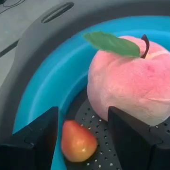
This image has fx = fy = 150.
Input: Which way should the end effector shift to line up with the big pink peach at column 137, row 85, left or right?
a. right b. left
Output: a
